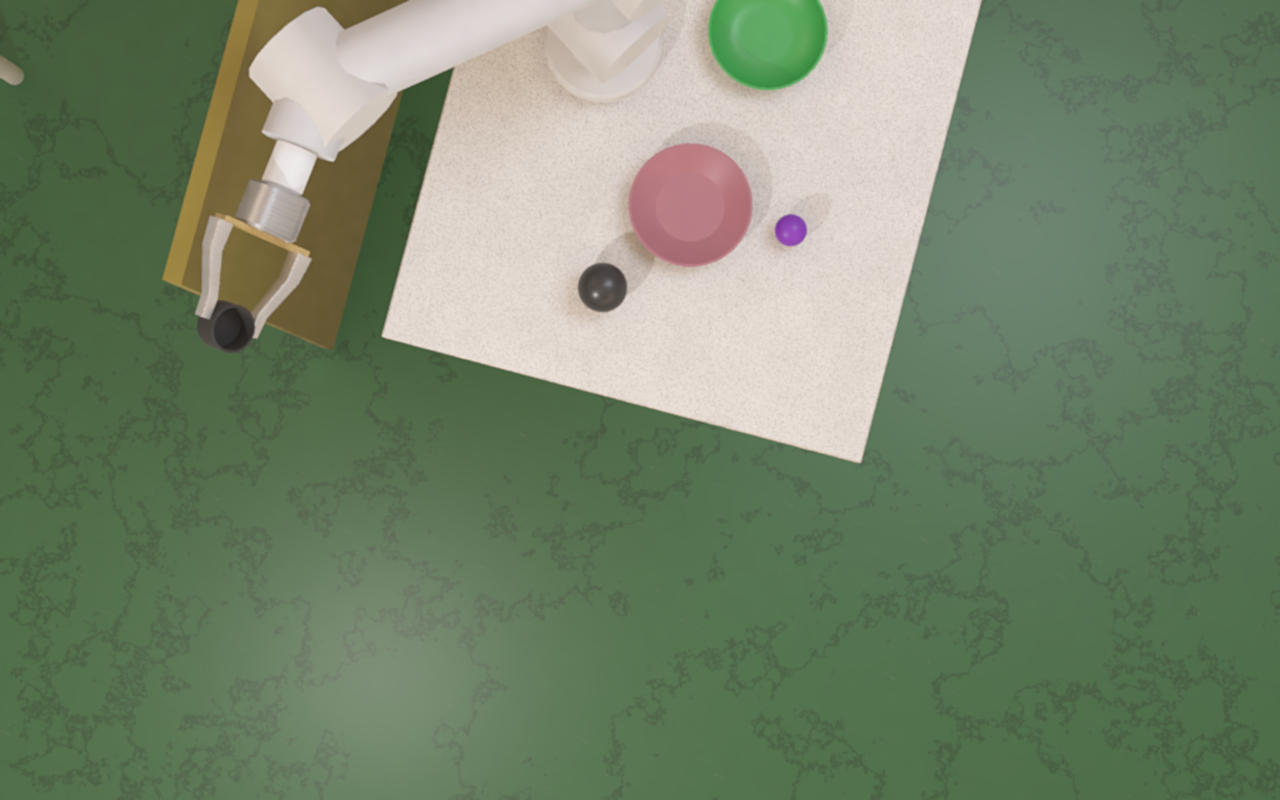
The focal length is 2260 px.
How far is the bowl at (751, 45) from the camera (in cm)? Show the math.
Physical size ≈ 13.1 cm
Edges: (710, 45), (825, 45)
Size in pixels = 825 - 710 = 115 px
Distance = focal length · physical size / size in pixels = 2260 · 13.1 / 115 = 257.4 cm
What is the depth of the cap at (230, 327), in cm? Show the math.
Physical size ≈ 6.1 cm
Edges: (198, 317), (253, 335)
Size in pixels = √((253 - 198)² + (335 - 317)²) = 58 px
Distance = focal length · physical size / size in pixels = 2260 · 6.1 / 58 = 237.7 cm
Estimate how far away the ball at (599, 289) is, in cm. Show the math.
Physical size ≈ 5.5 cm
Edges: (585, 305), (619, 270)
Size in pixels = √((619 - 585)² + (305 - 270)²) = 49 px
Distance = focal length · physical size / size in pixels = 2260 · 5.5 / 49 = 253.7 cm
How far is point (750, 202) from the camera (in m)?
2.559
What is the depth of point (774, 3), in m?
2.587
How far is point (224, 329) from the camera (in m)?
2.289
